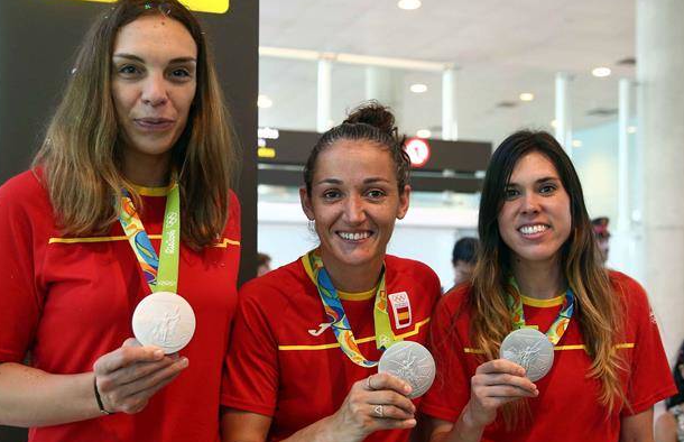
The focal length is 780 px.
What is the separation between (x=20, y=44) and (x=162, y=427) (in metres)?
1.33

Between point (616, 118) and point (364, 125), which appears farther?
point (616, 118)

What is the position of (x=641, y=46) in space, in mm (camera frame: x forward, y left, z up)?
(7317, -2829, 1645)

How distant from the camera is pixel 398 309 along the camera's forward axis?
7.05 ft

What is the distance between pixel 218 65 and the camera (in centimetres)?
268

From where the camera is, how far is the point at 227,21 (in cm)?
269

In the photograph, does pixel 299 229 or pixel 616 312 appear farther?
pixel 299 229

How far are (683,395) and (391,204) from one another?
8.75 ft

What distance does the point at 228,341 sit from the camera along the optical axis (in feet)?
6.71

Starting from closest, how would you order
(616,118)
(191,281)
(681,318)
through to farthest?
(191,281)
(681,318)
(616,118)

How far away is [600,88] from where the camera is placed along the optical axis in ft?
45.1

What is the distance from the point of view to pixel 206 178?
1997 millimetres

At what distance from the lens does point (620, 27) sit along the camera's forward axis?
10226 mm

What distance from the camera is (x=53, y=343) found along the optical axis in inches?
69.9

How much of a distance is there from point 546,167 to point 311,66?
1032cm

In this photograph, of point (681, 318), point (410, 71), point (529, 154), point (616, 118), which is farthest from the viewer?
point (616, 118)

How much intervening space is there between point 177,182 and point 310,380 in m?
0.61

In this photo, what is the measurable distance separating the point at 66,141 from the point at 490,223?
3.91 feet

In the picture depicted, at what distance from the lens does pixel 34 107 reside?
247 cm

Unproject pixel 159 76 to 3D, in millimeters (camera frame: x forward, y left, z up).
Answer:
(1849, 425, 336)

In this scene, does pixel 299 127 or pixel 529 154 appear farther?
pixel 299 127

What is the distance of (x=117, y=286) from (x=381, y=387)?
646mm

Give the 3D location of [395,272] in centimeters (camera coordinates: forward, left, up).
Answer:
(224, -15, -15)
